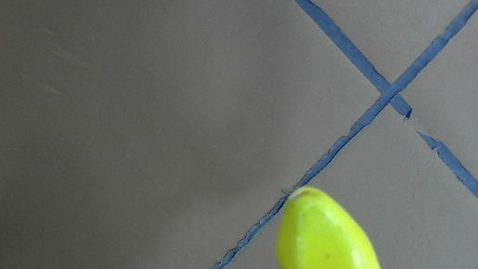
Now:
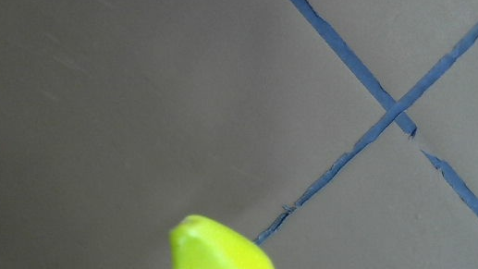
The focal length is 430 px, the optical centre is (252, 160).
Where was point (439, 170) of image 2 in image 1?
[435, 150]
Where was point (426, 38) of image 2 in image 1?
[418, 20]
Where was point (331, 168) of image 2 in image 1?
[328, 152]
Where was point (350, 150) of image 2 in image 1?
[347, 133]
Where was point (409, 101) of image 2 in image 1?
[403, 83]
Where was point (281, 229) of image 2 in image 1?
[281, 213]
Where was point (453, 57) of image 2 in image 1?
[445, 39]
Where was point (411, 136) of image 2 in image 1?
[407, 117]
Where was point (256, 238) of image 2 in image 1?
[258, 223]
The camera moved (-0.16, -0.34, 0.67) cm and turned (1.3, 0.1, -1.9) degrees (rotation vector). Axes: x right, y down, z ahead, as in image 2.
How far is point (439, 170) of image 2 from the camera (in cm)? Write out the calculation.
Same point in image 1: (435, 150)
Lens distortion: small
Without the rotation = (435, 150) rotated by (-1.3, -0.1, 1.9) degrees = (434, 166)
Shift in x = 434 - 439 = -5 px, too small to triangulate
Depth by eye ≈ 34.4 cm
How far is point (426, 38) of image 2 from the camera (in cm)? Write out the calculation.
Same point in image 1: (418, 20)
Lens distortion: small
Without the rotation = (418, 20) rotated by (-1.3, -0.1, 1.9) degrees = (420, 36)
Shift in x = 420 - 426 = -6 px, too small to triangulate
Depth by eye ≈ 31.7 cm
